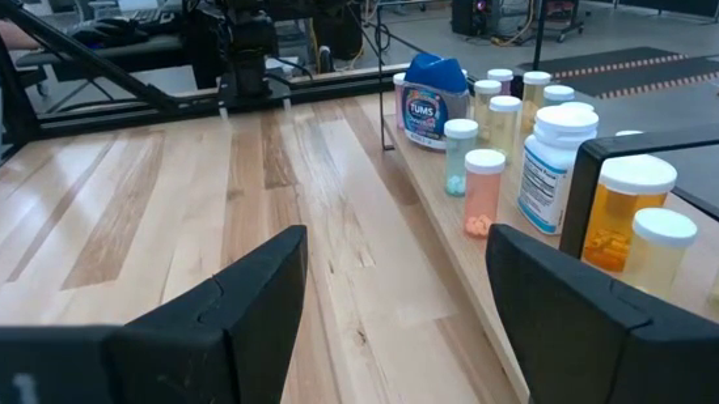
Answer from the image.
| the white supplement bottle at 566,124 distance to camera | 27.3 cm |
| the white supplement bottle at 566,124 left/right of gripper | right |
